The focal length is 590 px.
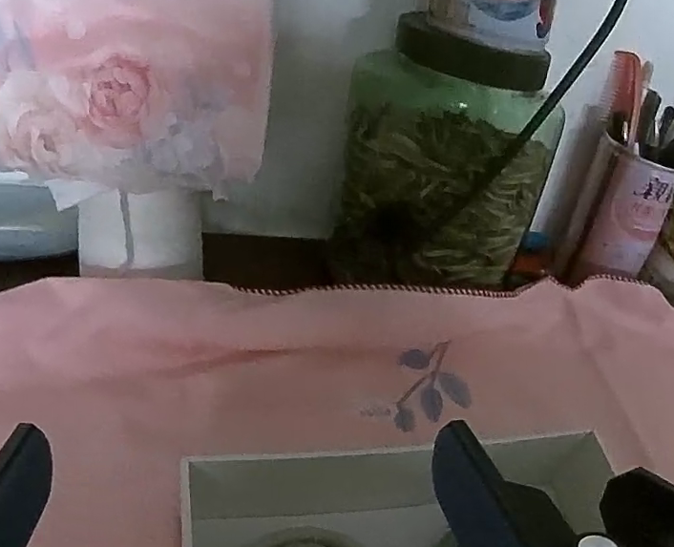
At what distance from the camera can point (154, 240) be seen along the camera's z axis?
290 millimetres

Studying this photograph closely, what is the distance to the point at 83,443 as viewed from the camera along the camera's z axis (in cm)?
24.1

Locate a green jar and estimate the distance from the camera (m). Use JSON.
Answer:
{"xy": [441, 170], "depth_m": 0.294}

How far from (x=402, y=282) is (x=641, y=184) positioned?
0.18 m

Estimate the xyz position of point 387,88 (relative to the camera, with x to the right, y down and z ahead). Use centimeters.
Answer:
(2.7, -9.3, 28.7)

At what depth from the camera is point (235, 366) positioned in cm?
27.8

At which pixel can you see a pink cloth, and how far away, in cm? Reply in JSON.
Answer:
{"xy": [146, 390], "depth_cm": 26.8}

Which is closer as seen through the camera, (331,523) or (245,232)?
(331,523)

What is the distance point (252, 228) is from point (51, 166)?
184 millimetres

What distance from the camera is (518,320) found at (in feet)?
1.13

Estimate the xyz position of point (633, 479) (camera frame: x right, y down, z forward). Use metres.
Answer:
(0.071, 0.047, 0.119)

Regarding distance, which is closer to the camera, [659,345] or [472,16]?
[472,16]

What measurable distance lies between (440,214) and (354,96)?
7.7 centimetres

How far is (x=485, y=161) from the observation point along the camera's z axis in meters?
0.29

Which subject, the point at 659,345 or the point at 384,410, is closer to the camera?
the point at 384,410

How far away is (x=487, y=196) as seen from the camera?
302mm

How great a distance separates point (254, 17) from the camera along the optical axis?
0.737 feet

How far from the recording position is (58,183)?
0.25 meters

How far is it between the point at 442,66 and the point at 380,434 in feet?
0.60
